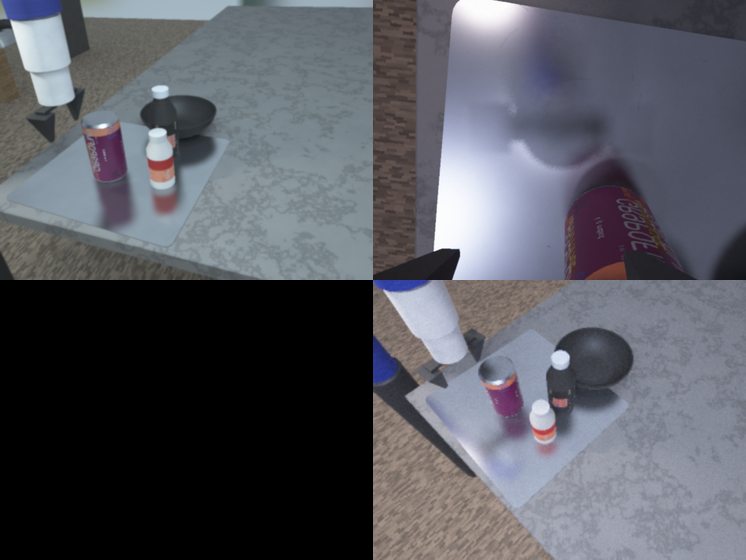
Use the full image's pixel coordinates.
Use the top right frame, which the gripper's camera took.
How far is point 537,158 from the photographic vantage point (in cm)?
26.0

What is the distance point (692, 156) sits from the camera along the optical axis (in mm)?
258

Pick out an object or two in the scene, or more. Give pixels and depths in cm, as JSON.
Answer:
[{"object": "can", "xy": [605, 243], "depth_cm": 18.3}]

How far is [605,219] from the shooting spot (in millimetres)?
208

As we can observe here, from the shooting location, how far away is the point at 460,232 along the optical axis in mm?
274

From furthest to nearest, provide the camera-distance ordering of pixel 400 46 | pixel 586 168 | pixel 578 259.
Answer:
pixel 400 46 > pixel 586 168 > pixel 578 259

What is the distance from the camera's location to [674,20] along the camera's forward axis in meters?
0.239

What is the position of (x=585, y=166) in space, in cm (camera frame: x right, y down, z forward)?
(1.9, 1.9, 26.1)

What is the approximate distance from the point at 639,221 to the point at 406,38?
0.881 meters

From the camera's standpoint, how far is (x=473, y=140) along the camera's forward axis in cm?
25.8

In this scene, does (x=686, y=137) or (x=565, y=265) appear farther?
(x=686, y=137)

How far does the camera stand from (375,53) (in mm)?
924

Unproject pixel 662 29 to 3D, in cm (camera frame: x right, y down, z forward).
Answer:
(6.9, -7.4, 23.9)

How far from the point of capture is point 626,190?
0.832 feet

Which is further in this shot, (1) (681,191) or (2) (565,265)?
(1) (681,191)

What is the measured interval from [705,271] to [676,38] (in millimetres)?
178

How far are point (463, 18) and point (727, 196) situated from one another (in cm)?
22.6

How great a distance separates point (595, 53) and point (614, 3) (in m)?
0.034
